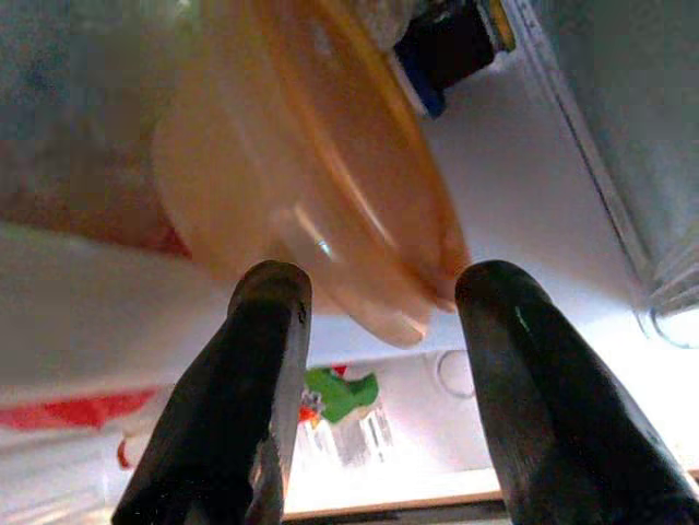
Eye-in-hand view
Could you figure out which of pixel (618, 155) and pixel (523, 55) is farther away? The more distant is pixel (523, 55).
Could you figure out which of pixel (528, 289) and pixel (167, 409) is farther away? The more distant is pixel (528, 289).
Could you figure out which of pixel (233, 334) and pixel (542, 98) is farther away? The more distant is pixel (542, 98).
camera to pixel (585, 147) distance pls Around 409 millimetres.
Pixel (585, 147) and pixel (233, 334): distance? They're about 428 millimetres apart.
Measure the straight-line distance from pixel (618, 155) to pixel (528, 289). I'd say 344 millimetres.
